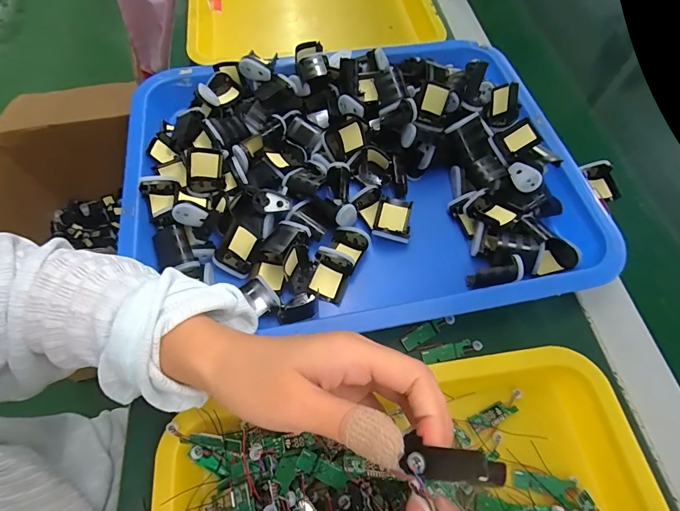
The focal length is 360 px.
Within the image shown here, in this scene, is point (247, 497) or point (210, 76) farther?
point (210, 76)

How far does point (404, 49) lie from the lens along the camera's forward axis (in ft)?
1.453

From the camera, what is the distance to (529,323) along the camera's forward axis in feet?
1.083

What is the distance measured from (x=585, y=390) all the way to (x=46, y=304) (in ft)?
1.259

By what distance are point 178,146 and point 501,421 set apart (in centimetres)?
39.5

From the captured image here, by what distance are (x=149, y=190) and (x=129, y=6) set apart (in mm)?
1058

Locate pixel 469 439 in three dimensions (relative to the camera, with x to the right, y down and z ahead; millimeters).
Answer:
(97, 138, 272)

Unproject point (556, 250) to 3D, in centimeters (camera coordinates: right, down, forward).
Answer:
(20.4, -0.5, 34.4)

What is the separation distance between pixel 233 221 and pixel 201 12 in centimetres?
36.9

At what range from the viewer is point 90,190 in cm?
101.1

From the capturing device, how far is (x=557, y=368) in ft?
0.920

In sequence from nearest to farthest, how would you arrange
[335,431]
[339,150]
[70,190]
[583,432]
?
[335,431], [583,432], [339,150], [70,190]

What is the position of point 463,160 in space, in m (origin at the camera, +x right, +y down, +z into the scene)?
(0.127, -0.098, 0.376)

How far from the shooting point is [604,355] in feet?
1.038

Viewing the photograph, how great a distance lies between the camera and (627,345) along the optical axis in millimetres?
316

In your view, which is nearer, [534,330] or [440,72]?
[534,330]

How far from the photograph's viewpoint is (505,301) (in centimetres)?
29.4

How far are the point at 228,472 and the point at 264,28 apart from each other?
1.845 feet

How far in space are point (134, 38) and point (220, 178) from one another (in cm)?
105.4

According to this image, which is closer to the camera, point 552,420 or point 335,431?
point 335,431

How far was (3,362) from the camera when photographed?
246 millimetres

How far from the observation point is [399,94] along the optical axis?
373 mm

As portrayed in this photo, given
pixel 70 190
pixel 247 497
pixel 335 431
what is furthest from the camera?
pixel 70 190
